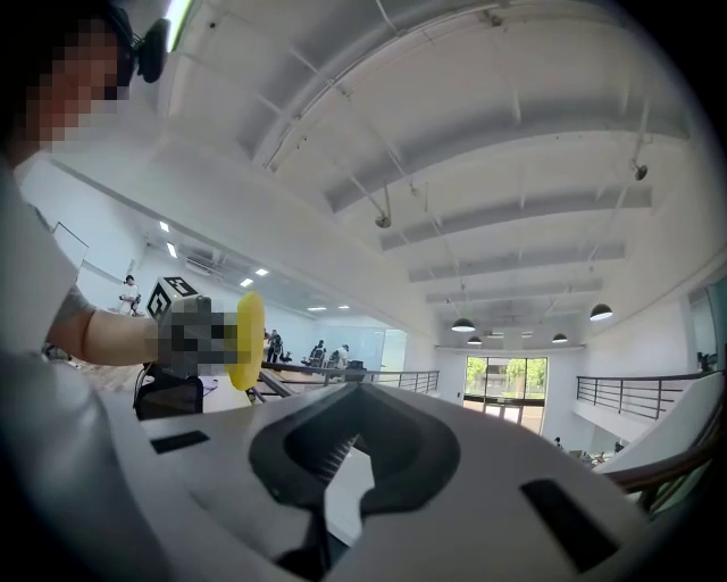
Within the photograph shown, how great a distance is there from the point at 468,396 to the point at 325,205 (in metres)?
8.23

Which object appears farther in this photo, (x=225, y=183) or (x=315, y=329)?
(x=315, y=329)

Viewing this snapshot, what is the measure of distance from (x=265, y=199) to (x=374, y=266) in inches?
94.72

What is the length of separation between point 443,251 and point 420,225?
0.95m

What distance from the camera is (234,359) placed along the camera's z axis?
0.651 feet

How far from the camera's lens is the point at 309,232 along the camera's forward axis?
247.9cm

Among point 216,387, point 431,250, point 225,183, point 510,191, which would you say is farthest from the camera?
point 431,250

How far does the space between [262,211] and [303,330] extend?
4530 mm

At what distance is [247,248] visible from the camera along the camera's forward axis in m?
1.78

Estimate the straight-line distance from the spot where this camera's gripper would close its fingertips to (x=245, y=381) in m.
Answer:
0.22

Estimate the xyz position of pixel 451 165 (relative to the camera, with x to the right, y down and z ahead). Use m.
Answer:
(1.019, -1.533, 1.580)

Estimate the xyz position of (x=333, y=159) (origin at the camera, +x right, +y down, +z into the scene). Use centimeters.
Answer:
(-33.1, -150.1, 156.7)

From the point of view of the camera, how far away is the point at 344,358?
5.19 meters

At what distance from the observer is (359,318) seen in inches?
220.36

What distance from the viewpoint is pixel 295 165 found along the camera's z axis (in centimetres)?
197.8

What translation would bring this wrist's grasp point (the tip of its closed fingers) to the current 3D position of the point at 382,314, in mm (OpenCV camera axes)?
(419, 331, 3694)

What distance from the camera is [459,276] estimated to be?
388.2 cm

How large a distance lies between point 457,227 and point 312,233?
2498mm

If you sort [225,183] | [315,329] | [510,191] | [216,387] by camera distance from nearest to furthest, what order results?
[216,387], [225,183], [510,191], [315,329]

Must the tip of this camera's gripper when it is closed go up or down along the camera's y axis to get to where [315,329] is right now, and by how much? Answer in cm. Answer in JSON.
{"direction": "down", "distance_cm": 107.2}

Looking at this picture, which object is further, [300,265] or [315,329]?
[315,329]

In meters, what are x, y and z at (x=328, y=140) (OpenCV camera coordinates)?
(-0.427, -1.917, 1.648)

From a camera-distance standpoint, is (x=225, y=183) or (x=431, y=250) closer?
(x=225, y=183)

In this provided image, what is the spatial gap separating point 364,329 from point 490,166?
504.2cm

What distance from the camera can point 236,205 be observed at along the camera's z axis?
1.67 metres

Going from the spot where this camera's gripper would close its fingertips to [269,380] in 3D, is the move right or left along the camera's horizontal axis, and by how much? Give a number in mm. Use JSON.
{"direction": "left", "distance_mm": 776}

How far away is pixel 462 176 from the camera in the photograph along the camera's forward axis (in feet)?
6.30
